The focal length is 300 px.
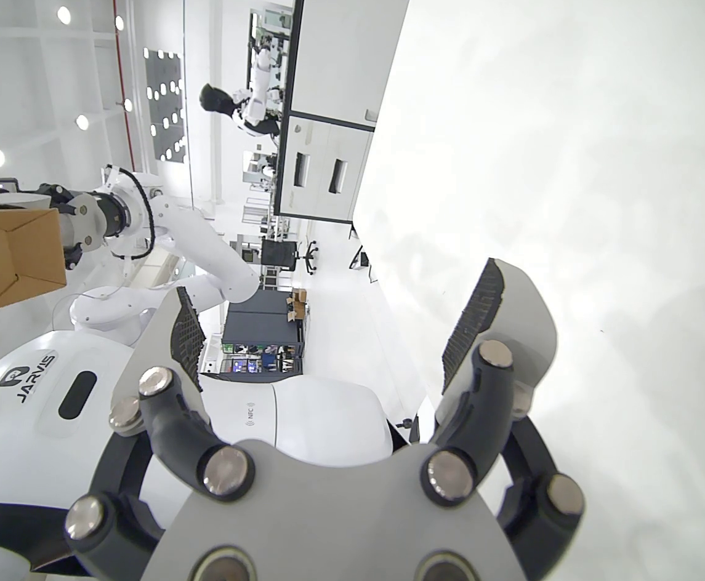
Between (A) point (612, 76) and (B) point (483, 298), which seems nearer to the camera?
(B) point (483, 298)

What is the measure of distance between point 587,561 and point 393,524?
0.278m

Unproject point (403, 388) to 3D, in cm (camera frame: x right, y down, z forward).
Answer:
(32.9, 66.9, 206.4)

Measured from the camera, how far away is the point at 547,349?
0.078 m

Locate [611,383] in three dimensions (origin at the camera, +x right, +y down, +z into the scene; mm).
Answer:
(184, 67, 209)

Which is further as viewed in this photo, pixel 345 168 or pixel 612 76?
pixel 345 168

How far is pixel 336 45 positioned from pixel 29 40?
4841 mm

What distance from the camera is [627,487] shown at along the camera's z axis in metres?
0.192

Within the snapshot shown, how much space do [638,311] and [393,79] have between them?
0.624 meters

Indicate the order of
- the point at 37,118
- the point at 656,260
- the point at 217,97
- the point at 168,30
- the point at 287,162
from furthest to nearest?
the point at 168,30
the point at 37,118
the point at 217,97
the point at 287,162
the point at 656,260

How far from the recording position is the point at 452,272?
39.5 centimetres

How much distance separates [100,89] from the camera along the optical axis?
3996mm

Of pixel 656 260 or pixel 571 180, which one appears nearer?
pixel 656 260

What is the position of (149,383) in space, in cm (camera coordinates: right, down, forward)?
(-5.1, 2.3, 7.3)

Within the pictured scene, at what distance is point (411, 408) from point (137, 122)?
646.5 centimetres

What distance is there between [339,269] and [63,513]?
3538 millimetres

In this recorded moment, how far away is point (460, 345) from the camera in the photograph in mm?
90

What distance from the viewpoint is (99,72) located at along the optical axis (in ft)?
13.104

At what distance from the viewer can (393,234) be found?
572 mm

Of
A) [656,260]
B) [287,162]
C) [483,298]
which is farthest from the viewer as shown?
[287,162]

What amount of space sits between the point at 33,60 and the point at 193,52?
2525mm

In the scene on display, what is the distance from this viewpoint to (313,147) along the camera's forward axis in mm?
940

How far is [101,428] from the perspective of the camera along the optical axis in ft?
1.166
